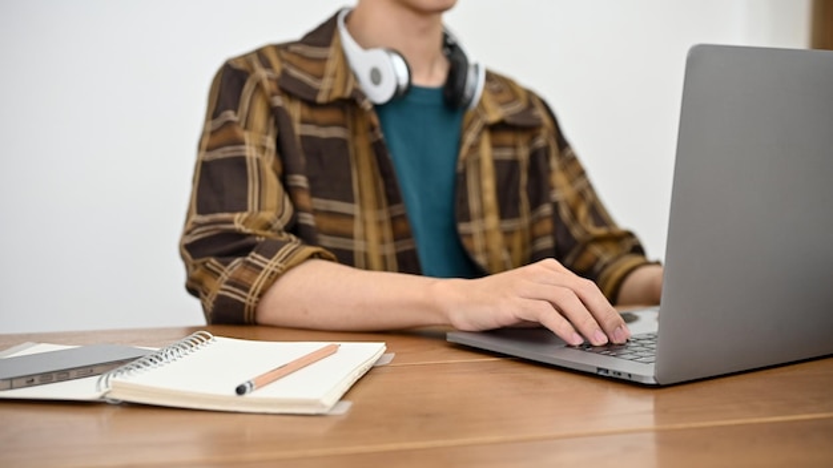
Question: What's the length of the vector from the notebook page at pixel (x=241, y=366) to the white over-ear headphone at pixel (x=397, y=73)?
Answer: 0.56 m

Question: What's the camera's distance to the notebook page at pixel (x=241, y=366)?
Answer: 0.99 m

